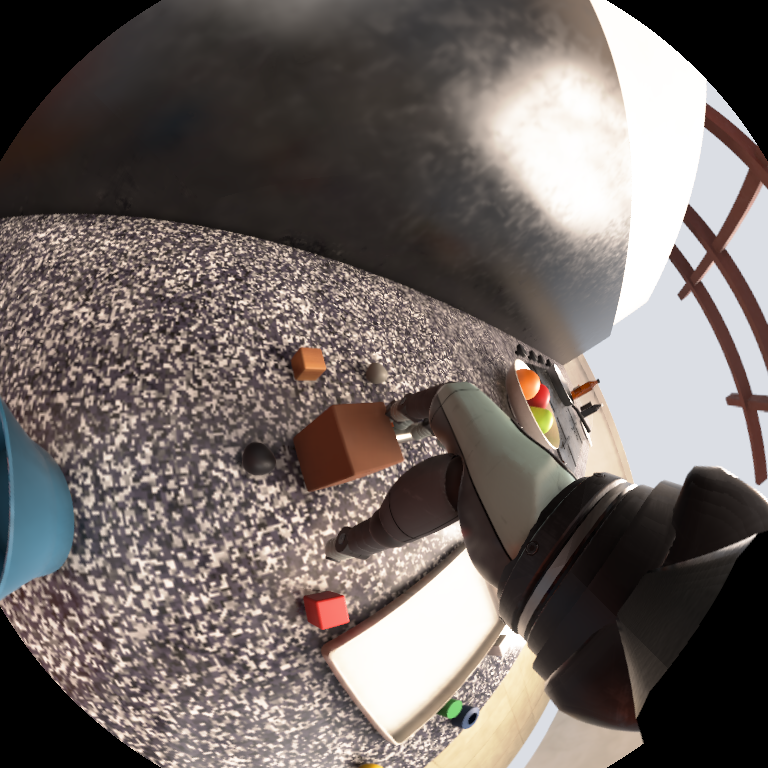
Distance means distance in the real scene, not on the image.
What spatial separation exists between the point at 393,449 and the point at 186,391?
0.568 ft

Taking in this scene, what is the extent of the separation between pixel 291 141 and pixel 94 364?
30.1 cm

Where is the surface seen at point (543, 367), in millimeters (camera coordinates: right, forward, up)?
(887, 1305, 92)

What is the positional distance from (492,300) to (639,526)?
30.76 inches

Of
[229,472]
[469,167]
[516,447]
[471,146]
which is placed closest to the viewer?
[516,447]

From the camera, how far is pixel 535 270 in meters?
0.620

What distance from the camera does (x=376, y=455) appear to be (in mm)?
180

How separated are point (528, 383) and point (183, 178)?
75.9cm

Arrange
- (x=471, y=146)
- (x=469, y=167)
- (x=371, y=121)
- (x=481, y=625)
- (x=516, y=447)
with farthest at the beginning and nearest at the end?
(x=469, y=167), (x=471, y=146), (x=481, y=625), (x=371, y=121), (x=516, y=447)

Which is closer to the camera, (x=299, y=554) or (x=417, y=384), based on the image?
(x=299, y=554)

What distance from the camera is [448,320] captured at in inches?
23.89

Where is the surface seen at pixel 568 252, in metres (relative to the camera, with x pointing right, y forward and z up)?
(0.525, 0.570, 0.374)

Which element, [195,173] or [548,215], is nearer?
[195,173]

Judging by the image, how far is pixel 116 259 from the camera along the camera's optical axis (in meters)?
0.156

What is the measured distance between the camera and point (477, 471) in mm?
81

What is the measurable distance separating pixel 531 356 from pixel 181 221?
4.071 feet

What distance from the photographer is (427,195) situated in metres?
0.339

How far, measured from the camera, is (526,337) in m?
1.131

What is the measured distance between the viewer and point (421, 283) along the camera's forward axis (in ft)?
1.803

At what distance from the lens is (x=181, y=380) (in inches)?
6.93

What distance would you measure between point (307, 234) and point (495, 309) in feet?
2.073

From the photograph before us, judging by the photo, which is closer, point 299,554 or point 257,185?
point 299,554

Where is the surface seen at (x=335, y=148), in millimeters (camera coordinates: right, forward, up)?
(-59, 231, 285)
